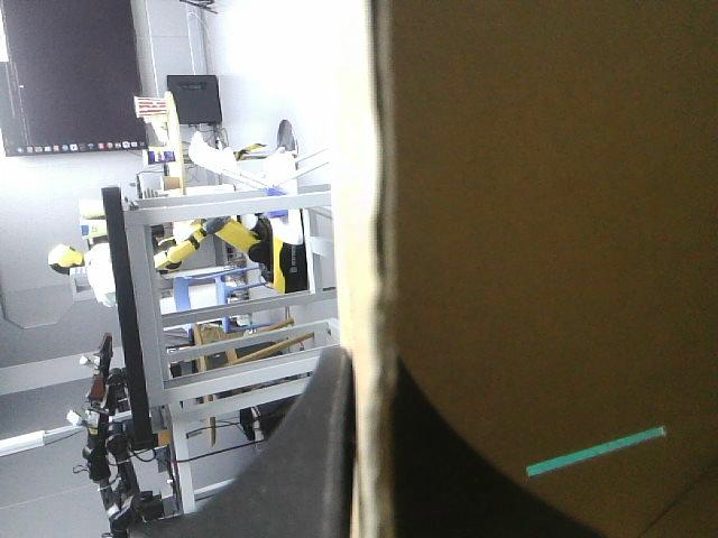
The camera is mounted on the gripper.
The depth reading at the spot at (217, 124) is 14.7 ft.
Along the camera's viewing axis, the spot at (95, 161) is 13.8 ft out.
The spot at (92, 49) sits 13.4 ft from the camera.
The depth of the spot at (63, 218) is 13.6 ft.
